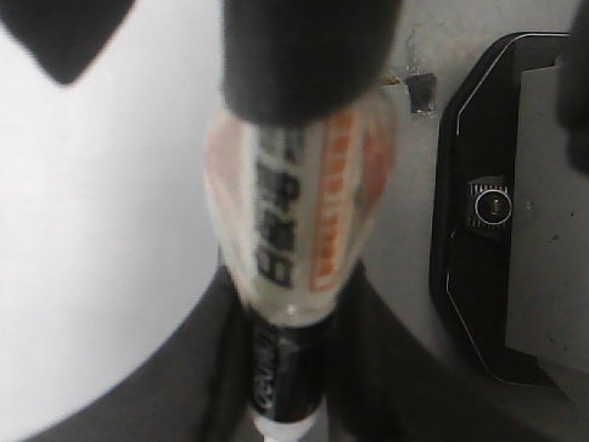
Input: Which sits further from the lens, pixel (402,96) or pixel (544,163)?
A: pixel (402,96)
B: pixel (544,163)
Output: A: pixel (402,96)
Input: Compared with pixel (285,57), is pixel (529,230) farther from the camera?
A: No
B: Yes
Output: B: Yes
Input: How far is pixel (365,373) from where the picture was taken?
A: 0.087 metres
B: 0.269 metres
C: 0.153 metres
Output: A: 0.087 metres
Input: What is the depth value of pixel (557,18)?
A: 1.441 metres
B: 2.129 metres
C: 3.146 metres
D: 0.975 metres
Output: D: 0.975 metres
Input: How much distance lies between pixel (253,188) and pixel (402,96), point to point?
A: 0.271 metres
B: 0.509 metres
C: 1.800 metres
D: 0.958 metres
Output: D: 0.958 metres
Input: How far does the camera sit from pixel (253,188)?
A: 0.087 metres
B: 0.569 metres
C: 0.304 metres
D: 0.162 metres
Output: A: 0.087 metres
